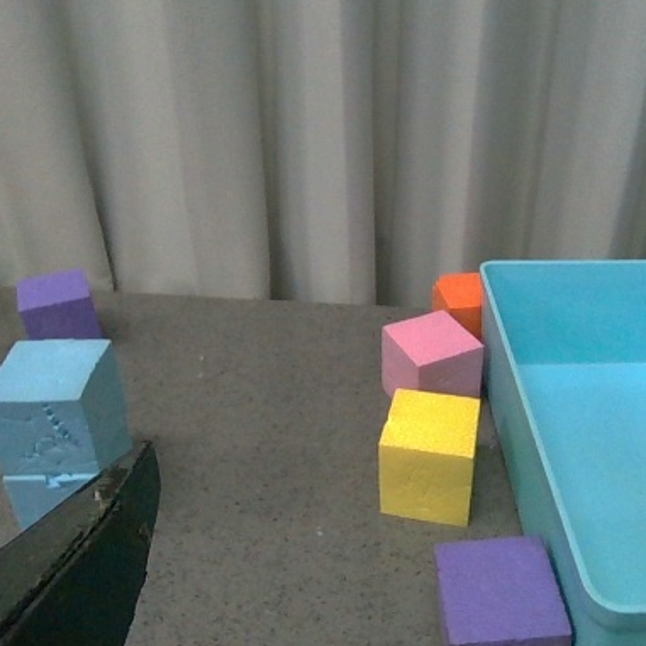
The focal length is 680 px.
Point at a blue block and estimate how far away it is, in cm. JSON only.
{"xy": [51, 406], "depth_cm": 37.6}
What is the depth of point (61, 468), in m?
0.401
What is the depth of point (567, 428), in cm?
52.2
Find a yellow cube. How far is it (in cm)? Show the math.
Pixel: (428, 436)
Endpoints: (420, 520), (432, 393)
Apparent size = √((432 − 420)² + (520 − 393)²) = 128 px
Physical size ≈ 8.3 cm
Distance from the camera = focal length × physical size / apparent size = 680 × 8.3 / 128 = 44.1 cm
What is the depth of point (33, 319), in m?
0.569
